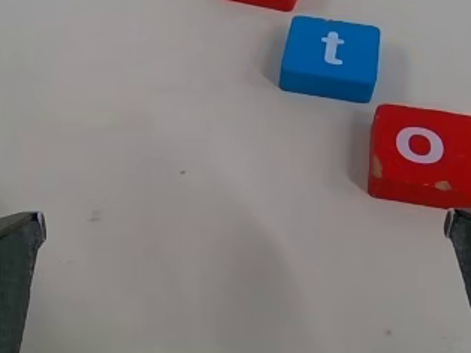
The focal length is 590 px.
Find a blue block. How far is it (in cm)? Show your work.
Position in the image: (331, 59)
Opposite edges: (284, 52), (379, 66)
Apparent span = sqrt((379 - 284)^2 + (66 - 52)^2) = 96 px
Actual span: about 3.3 cm
Depth = focal length * actual span / apparent span = 590 * 3.3 / 96 = 20.3 cm
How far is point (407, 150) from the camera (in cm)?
18.1
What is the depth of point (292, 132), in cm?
20.0
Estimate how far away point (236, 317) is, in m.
0.156
